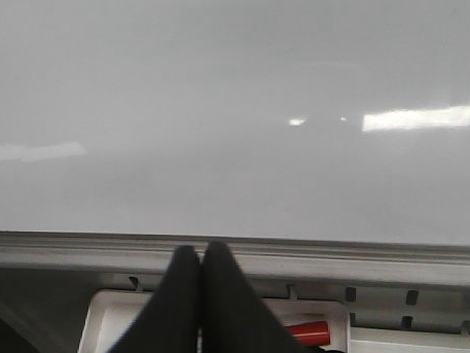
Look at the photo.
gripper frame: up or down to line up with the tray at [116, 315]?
Down.
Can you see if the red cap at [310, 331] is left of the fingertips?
No.
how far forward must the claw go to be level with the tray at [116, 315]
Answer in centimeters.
23.3 cm.
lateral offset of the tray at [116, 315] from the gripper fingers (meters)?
Left by 0.069 m.
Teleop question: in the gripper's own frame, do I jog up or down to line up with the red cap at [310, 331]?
Down.
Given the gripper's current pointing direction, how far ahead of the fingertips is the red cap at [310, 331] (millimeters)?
196 mm.
